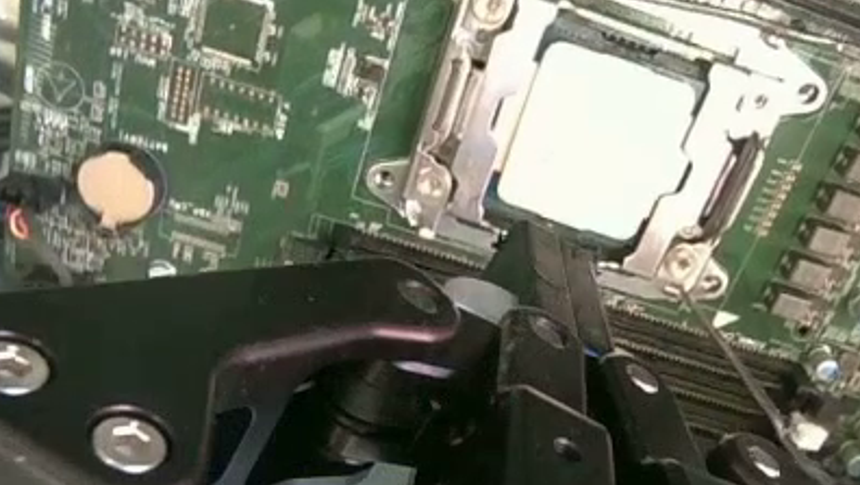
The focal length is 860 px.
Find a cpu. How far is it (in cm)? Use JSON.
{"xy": [598, 142], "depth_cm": 21.5}
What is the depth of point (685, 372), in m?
0.26
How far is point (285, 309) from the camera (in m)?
0.10
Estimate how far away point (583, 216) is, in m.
0.23
